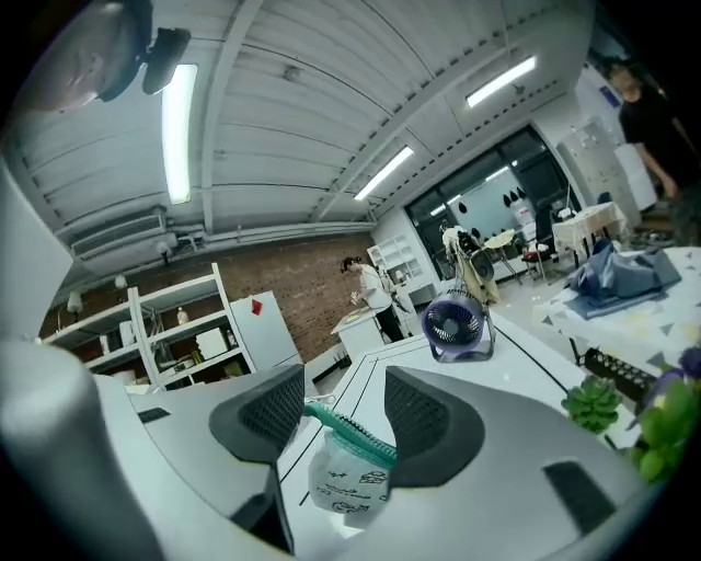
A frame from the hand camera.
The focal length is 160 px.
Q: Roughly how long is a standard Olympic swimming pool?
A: A standard Olympic swimming pool is 50 metres long.
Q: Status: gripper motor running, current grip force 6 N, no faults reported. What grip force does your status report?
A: 6 N
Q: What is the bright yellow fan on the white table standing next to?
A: The fan is purple, not yellow.
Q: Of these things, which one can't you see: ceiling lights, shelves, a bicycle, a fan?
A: Bicycle
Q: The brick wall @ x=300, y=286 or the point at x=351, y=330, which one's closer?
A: The point at x=351, y=330.
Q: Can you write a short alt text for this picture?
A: A gripper holds a small zip pouch above a white table in a room with shelves, a fan and people in the background.
